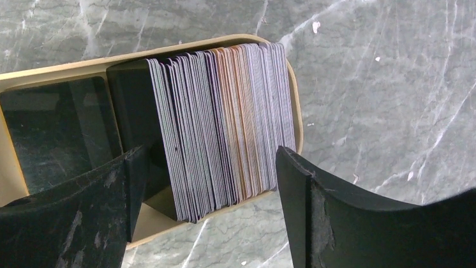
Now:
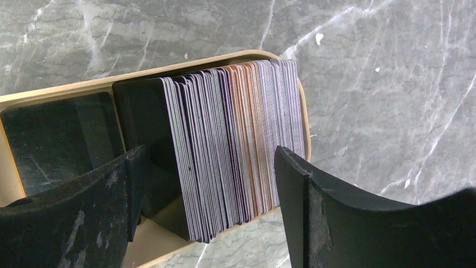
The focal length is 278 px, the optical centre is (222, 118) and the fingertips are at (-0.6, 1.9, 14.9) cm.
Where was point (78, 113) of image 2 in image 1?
[73, 96]
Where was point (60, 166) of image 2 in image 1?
[55, 147]
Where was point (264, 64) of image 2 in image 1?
[252, 47]
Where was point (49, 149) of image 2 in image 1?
[45, 131]
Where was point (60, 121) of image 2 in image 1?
[55, 104]
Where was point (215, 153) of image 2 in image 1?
[202, 136]
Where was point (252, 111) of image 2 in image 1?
[240, 93]
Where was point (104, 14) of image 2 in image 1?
[100, 2]
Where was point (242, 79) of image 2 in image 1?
[229, 62]
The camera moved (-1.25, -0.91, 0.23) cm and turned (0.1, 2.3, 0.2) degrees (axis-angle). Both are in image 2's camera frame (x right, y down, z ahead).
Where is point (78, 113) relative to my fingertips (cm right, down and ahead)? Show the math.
In image 1: (73, 96)
Lens distortion: small
Without the rotation = (73, 96) rotated by (-0.1, -2.3, -0.2) degrees = (58, 97)
Shift in x = 58 − 78 = -20 px
Pixels from centre = 58 − 222 = -164 px
Depth = (focal length × move right − pixels from centre × move ahead) ÷ shift = (278 × (-1.25) − (-164) × 0.23) ÷ (-20) = (-347.5 − (-37.72)) ÷ (-20) = -309.78 ÷ (-20) = 15.5 cm
Right of the camera = (x − centre x) × depth ÷ focal length = (78 − 222) × 15.5 ÷ 278 = -8.0 cm
Down from the camera = (y − centre y) × depth ÷ focal length = (113 − 118) × 15.5 ÷ 278 = -0.3 cm
From the fingertips = (right, down, depth) − fingertips = (-8.0, -0.3, 15.5) − (-0.6, 1.9, 14.9) = (-7.4, -2.2, 0.6) cm
Between the fingers? no
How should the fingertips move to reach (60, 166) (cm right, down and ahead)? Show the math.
In image 1: (55, 147)
Lens distortion: small
Without the rotation = (55, 147) rotated by (-0.1, -2.3, -0.2) degrees = (40, 149)
Shift in x = 40 − 60 = -20 px
Pixels from centre = 40 − 222 = -182 px
Depth = (focal length × move right − pixels from centre × move ahead) ÷ shift = (278 × (-1.25) − (-182) × 0.23) ÷ (-20) = (-347.5 − (-41.86)) ÷ (-20) = -305.64 ÷ (-20) = 15.3 cm
Right of the camera = (x − centre x) × depth ÷ focal length = (60 − 222) × 15.3 ÷ 278 = -8.9 cm
Down from the camera = (y − centre y) × depth ÷ focal length = (166 − 118) × 15.3 ÷ 278 = 2.6 cm
From the fingertips = (right, down, depth) − fingertips = (-8.9, 2.6, 15.3) − (-0.6, 1.9, 14.9) = (-8.3, 0.7, 0.4) cm
Between the fingers? no
